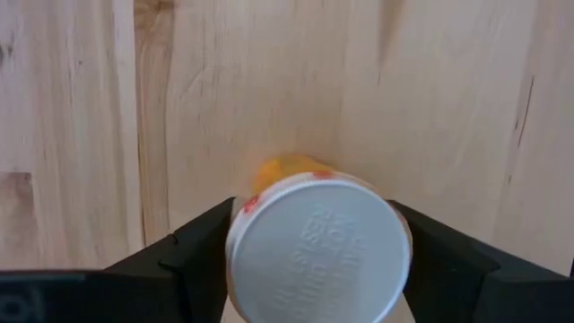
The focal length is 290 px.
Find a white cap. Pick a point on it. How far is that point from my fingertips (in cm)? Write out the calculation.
Where the fingertips would meet: pixel (315, 214), depth ~ 11.0 cm
White cap: pixel (319, 251), depth ~ 7.2 cm
Ahead = object depth - fingertip depth = 7.2 - 11.0 = -3.8 cm
Right of the fingertips ~ -0.2 cm
Down from the fingertips ~ 0.3 cm
Total distance = sqrt(ahead**2 + right**2 + down**2) = sqrt((-3.8)**2 + (-0.2)**2 + 0.3**2) = 3.8 cm
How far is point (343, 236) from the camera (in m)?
0.07
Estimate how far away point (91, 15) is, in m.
0.12
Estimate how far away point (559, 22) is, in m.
0.14
